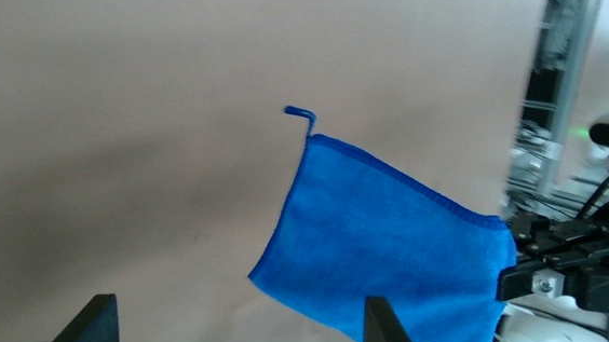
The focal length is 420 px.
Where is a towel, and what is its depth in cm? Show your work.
Position in the image: (363, 231)
Edge pixels: (337, 328), (412, 178)
Size in pixels = √((412 - 337)² + (328 - 178)²) = 168 px
Actual size ≈ 13.3 cm
Depth = focal length · actual size / size in pixels = 420 · 13.3 / 168 = 33.2 cm
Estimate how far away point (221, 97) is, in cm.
63.1
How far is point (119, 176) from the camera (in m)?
0.552
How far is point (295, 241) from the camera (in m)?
0.319
